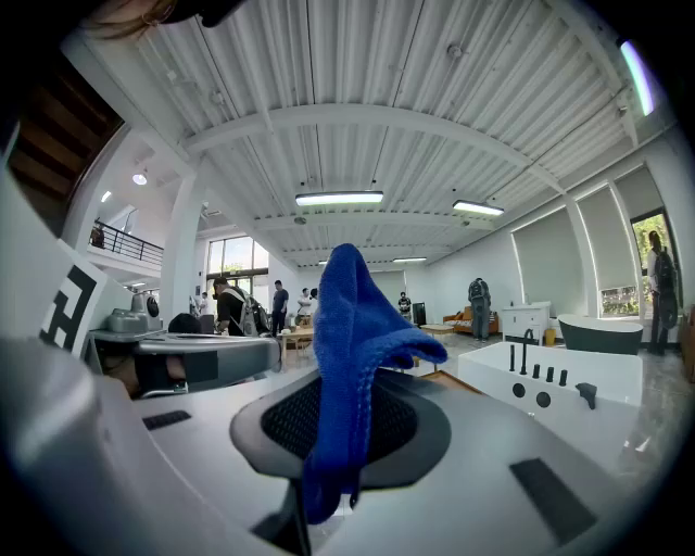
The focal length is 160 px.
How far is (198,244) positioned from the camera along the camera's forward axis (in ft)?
16.084

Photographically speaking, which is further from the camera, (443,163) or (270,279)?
(270,279)

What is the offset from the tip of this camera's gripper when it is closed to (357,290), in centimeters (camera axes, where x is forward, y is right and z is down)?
(0.3, 1.6, -5.1)

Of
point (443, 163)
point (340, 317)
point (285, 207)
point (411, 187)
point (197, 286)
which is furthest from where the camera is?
point (197, 286)

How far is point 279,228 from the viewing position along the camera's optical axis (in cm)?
291.7

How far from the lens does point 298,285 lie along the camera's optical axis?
535.1 cm

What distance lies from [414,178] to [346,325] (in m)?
2.803

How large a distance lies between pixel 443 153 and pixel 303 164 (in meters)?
1.820

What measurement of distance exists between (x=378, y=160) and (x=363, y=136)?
1.378 feet

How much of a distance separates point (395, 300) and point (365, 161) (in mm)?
4559

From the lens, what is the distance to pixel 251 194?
2.213 m

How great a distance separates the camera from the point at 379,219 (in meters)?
2.987

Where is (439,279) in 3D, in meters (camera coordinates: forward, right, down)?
(5.530, 3.471, -0.311)

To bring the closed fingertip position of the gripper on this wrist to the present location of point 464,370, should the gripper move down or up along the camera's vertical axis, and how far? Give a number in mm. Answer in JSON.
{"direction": "down", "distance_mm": 736}

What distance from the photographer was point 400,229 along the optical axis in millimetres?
3832

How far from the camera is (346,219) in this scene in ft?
9.728

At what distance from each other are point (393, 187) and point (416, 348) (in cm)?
284.9

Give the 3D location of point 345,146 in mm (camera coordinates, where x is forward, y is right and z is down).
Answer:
(1575, 21, -1659)

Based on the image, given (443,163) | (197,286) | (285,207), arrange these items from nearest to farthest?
(443,163)
(285,207)
(197,286)

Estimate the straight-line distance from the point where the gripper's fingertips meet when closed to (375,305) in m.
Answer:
0.050

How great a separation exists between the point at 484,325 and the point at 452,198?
115.10 inches

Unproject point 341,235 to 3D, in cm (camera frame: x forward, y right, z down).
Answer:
(401.4, -6.5, -132.7)

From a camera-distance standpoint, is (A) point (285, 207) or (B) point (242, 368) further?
(A) point (285, 207)

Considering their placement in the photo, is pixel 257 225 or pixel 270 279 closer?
pixel 257 225

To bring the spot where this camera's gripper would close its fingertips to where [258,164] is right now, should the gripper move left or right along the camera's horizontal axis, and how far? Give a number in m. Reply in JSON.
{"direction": "left", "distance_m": 1.083}

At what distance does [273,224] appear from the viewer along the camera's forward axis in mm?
2867

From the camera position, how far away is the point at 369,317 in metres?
0.105
